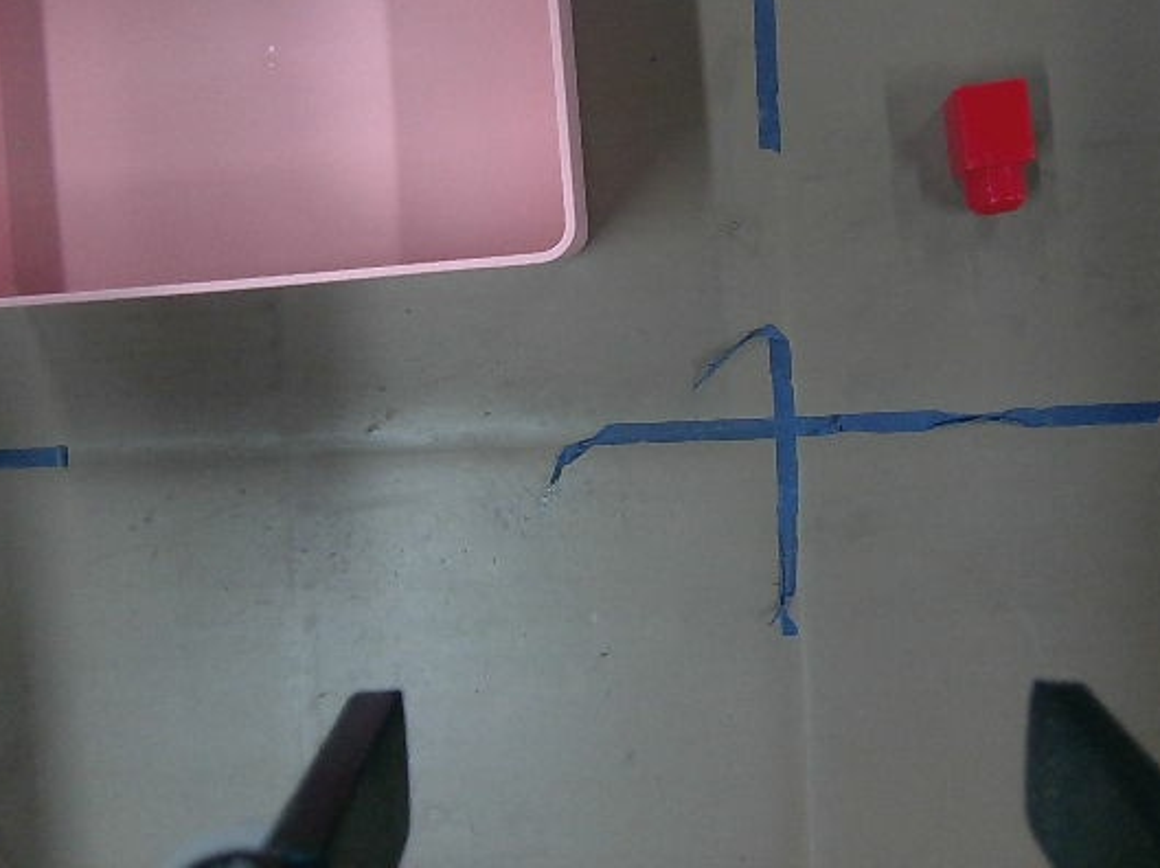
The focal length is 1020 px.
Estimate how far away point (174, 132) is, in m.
0.521
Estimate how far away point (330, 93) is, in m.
0.512
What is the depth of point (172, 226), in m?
0.523
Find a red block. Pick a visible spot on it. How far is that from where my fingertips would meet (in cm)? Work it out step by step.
Where the fingertips would meet: at (711, 709), depth ≈ 16.0 cm
Red block: at (990, 112), depth ≈ 45.2 cm
Ahead = object depth - fingertip depth = 45.2 - 16.0 = 29.2 cm
Right of the fingertips ≈ 14.5 cm
Down from the fingertips ≈ -15.9 cm
Straight-line distance = √(ahead² + right² + down²) = √(29.2² + 14.5² + (-15.9)²) = 36.3 cm
